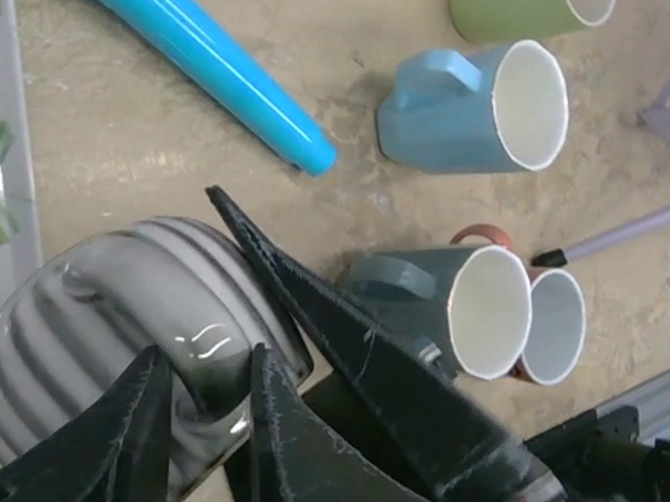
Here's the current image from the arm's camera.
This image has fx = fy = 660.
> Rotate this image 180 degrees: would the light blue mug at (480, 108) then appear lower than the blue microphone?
no
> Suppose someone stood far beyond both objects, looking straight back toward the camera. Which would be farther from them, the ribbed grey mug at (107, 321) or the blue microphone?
the ribbed grey mug
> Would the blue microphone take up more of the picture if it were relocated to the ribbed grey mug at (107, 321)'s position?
yes
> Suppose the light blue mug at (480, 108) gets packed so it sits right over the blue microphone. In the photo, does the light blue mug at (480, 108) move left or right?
left
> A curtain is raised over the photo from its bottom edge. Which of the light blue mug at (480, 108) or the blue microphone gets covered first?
the light blue mug
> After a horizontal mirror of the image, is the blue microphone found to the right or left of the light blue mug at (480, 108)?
right
